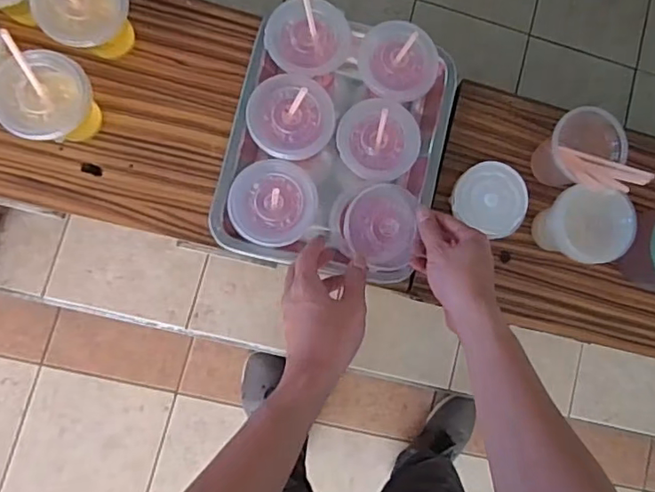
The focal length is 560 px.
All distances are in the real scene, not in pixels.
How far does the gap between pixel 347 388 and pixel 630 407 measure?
0.676m

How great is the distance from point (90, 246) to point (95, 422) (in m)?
0.400

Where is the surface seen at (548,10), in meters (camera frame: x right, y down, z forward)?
(0.542, -0.578, 1.277)

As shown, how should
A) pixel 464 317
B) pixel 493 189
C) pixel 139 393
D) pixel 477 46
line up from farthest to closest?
pixel 139 393, pixel 477 46, pixel 493 189, pixel 464 317

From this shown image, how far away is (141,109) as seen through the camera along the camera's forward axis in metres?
0.721

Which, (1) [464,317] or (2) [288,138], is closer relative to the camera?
(1) [464,317]

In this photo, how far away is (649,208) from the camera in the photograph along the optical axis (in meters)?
0.661

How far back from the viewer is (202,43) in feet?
2.388

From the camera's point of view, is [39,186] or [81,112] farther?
[39,186]

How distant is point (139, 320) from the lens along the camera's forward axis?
129.1cm

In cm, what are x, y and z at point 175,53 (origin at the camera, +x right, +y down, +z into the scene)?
(-18.2, -24.0, 72.8)

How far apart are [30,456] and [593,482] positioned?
4.270 ft

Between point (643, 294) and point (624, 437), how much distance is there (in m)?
0.852

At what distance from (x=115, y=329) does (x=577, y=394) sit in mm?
1069

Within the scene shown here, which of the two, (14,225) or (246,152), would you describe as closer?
(246,152)

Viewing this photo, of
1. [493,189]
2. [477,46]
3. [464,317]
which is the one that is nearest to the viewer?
[464,317]

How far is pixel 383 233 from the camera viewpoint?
606 mm

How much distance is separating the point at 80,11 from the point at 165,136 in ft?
0.516

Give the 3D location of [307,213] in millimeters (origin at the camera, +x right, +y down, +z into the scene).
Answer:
(-18, -35, 616)

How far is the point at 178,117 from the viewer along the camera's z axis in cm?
72.5

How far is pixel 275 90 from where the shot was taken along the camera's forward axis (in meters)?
0.618

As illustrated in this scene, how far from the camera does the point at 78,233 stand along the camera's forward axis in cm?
129.6

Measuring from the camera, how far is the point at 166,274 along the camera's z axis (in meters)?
1.299
